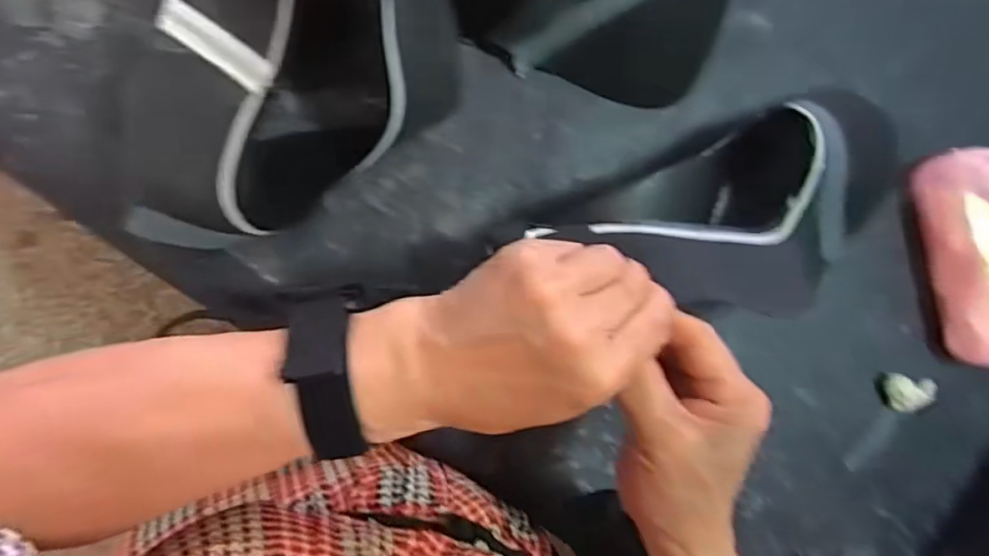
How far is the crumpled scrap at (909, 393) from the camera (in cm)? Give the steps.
Edge pixels: (881, 388), (938, 388)
Actual size ≈ 3.7 cm
Apparent size = 938 - 881 = 57 px
Focal length ≈ 640 px
Depth = focal length * actual size / apparent size = 640 * 3.7 / 57 = 41.5 cm
